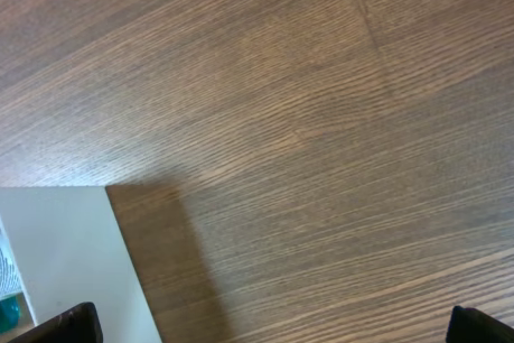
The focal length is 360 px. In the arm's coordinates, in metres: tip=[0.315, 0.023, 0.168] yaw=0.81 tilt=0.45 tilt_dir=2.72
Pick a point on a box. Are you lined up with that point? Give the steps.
Box: pixel (56, 222)
Where the gripper would land: (323, 235)
Error right in the picture ≈ -0.174 m
Error up in the picture ≈ 0.011 m
Picture right, in the arm's axes = (cos(yaw), sin(yaw)) = (cos(0.81), sin(0.81)) = (0.689, 0.724)
Picture up, in the arm's axes = (-sin(yaw), cos(yaw)) = (-0.724, 0.689)
Move = error right × picture right + error up × picture up = -0.174 × (0.689, 0.724) + 0.011 × (-0.724, 0.689) = (-0.128, -0.118) m
New position = tip + move = (0.315, 0.023) + (-0.128, -0.118) = (0.187, -0.095) m
Distance to move = √((-0.128)² + (-0.118)²) = 0.174 m
Lined up (within 0.02 m)? 0.174 ≥ 0.02, so no
